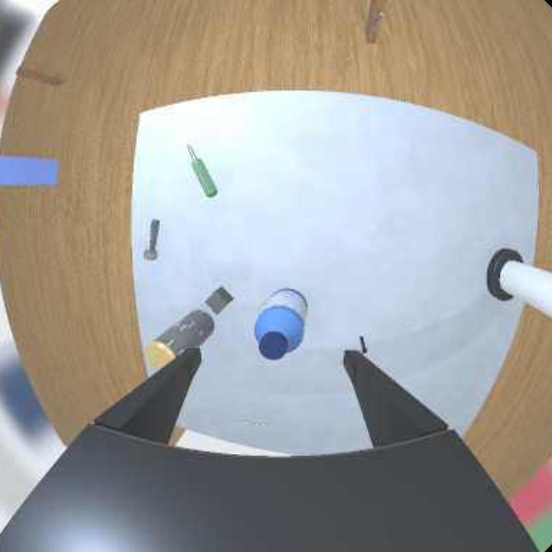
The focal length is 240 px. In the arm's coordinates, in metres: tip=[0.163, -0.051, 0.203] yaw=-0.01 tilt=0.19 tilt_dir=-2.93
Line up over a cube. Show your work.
Cube: pixel (219, 299)
Where the gripper would land: (302, 271)
Error right in the picture ≈ -0.124 m
Error up in the picture ≈ -0.044 m
Picture right, in the arm's axes = (cos(yaw), sin(yaw)) = (cos(-0.01), sin(-0.01)) = (1.000, -0.010)
Picture up, in the arm's axes = (-sin(yaw), cos(yaw)) = (0.010, 1.000)
Move = error right · picture right + error up · picture up = -0.124 · (1.000, -0.010) + (-0.044) · (0.010, 1.000) = (-0.124, -0.043) m
Target = tip + move = (0.163, -0.051) + (-0.124, -0.043) = (0.039, -0.094) m
Length of the move = √((-0.124)² + (-0.043)²) = 0.131 m
Lined up to begin with (within 0.02 m)? 0.131 ≥ 0.02, so no
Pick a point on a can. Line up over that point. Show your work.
Can: pixel (180, 338)
Where the gripper would land: (302, 271)
Error right in the picture ≈ -0.155 m
Error up in the picture ≈ -0.082 m
Picture right, in the arm's axes = (cos(yaw), sin(yaw)) = (cos(-0.01), sin(-0.01)) = (1.000, -0.010)
Picture up, in the arm's axes = (-sin(yaw), cos(yaw)) = (0.010, 1.000)
Move = error right · picture right + error up · picture up = -0.155 · (1.000, -0.010) + (-0.082) · (0.010, 1.000) = (-0.156, -0.080) m
Target = tip + move = (0.163, -0.051) + (-0.156, -0.080) = (0.007, -0.131) m
Length of the move = √((-0.156)² + (-0.080)²) = 0.175 m
Lined up to begin with (within 0.02 m)? 0.175 ≥ 0.02, so no
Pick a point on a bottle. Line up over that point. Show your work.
Bottle: pixel (281, 324)
Where the gripper would land: (302, 271)
Error right in the picture ≈ -0.016 m
Error up in the picture ≈ -0.039 m
Picture right, in the arm's axes = (cos(yaw), sin(yaw)) = (cos(-0.01), sin(-0.01)) = (1.000, -0.010)
Picture up, in the arm's axes = (-sin(yaw), cos(yaw)) = (0.010, 1.000)
Move = error right · picture right + error up · picture up = -0.016 · (1.000, -0.010) + (-0.039) · (0.010, 1.000) = (-0.016, -0.039) m
Target = tip + move = (0.163, -0.051) + (-0.016, -0.039) = (0.147, -0.090) m
Length of the move = √((-0.016)² + (-0.039)²) = 0.042 m
Lined up to begin with (within 0.02 m)? 0.042 ≥ 0.02, so no
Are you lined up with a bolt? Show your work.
Bolt: pixel (153, 242)
Where the gripper would land: (302, 271)
Error right in the picture ≈ -0.252 m
Error up in the picture ≈ 0.042 m
Picture right, in the arm's axes = (cos(yaw), sin(yaw)) = (cos(-0.01), sin(-0.01)) = (1.000, -0.010)
Picture up, in the arm's axes = (-sin(yaw), cos(yaw)) = (0.010, 1.000)
Move = error right · picture right + error up · picture up = -0.252 · (1.000, -0.010) + 0.042 · (0.010, 1.000) = (-0.252, 0.045) m
Target = tip + move = (0.163, -0.051) + (-0.252, 0.045) = (-0.089, -0.006) m
Length of the move = √((-0.252)² + 0.045²) = 0.256 m
Lined up (within 0.02 m)? 0.256 ≥ 0.02, so no
